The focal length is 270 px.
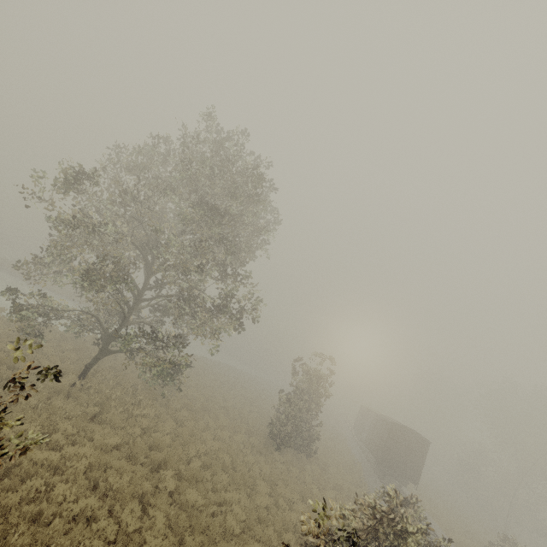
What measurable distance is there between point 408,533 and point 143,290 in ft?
47.5

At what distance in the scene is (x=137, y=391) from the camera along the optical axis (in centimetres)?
1678

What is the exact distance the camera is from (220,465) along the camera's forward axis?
1204 cm

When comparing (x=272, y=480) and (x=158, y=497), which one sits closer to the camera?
(x=158, y=497)

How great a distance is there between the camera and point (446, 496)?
3259 centimetres

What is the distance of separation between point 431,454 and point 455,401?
11.3 m

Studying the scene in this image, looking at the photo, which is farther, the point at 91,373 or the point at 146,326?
the point at 146,326

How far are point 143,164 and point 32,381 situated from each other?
34.0ft

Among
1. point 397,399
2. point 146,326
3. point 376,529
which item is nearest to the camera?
point 376,529

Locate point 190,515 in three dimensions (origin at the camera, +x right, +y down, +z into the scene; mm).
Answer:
(-2683, 7800, 8805)

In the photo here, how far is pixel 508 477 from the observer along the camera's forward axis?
28703 millimetres

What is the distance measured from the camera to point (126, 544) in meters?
6.60

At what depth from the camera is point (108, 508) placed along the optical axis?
7.64 metres

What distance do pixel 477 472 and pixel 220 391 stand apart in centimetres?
3494

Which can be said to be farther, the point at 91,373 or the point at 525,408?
the point at 525,408

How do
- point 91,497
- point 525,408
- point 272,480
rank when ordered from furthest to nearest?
point 525,408, point 272,480, point 91,497

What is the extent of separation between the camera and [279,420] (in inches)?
746

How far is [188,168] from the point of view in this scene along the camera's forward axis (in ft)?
37.3

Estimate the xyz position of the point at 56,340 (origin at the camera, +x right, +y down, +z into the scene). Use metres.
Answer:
(-14.49, 4.49, 18.30)

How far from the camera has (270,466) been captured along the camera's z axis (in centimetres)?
1511
